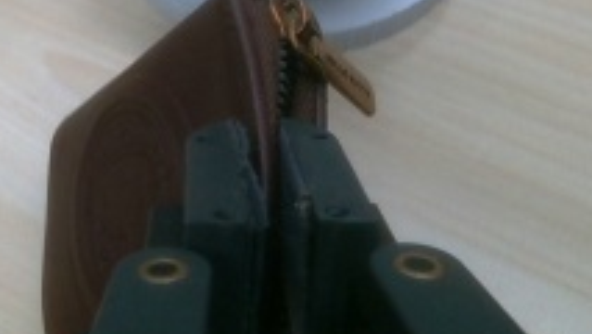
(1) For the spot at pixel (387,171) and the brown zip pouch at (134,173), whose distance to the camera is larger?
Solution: spot at pixel (387,171)
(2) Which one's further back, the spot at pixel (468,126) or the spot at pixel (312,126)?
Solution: spot at pixel (468,126)
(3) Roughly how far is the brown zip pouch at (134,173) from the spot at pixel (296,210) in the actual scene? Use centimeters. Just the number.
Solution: 9.1
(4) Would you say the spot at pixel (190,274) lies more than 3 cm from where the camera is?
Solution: Yes
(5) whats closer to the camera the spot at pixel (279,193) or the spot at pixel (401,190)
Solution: spot at pixel (279,193)
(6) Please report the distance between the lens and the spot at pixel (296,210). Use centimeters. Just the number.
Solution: 8.7
